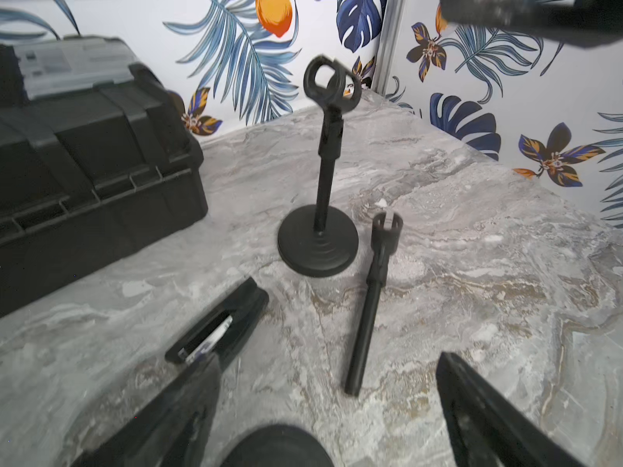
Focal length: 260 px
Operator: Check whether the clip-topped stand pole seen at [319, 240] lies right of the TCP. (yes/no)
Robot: no
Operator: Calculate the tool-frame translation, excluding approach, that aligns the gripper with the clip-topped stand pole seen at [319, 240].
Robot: 0.016 m left; 0.095 m down
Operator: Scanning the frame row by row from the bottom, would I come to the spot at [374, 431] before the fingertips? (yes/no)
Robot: yes
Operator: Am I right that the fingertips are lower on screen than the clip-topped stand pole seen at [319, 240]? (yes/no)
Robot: yes
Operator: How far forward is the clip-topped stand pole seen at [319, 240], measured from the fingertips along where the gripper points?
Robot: 0.244 m
